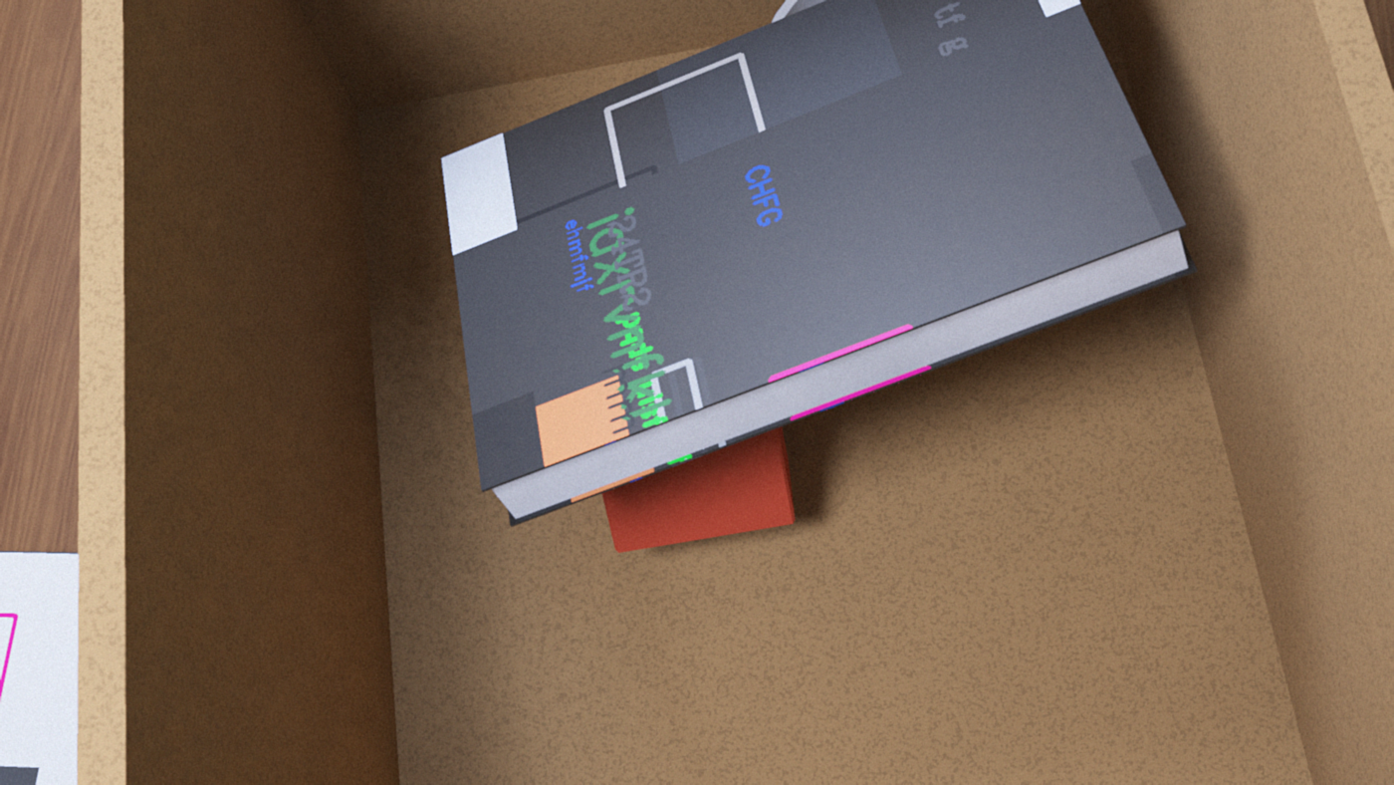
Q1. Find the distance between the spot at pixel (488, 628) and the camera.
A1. In this image, the depth of the spot at pixel (488, 628) is roughly 62.9cm.

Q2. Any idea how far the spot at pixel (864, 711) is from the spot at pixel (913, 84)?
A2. The actual distance between the spot at pixel (864, 711) and the spot at pixel (913, 84) is close to 19.5cm.

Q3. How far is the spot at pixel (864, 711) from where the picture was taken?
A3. The range from the camera to the spot at pixel (864, 711) is 60.1cm.

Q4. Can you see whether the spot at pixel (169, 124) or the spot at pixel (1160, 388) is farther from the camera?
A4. In terms of distance to the camera, between the spot at pixel (169, 124) and the spot at pixel (1160, 388) the larger belongs to the spot at pixel (1160, 388).

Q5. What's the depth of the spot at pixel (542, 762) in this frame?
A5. Looking through the camera, the spot at pixel (542, 762) is about 60.9cm away.

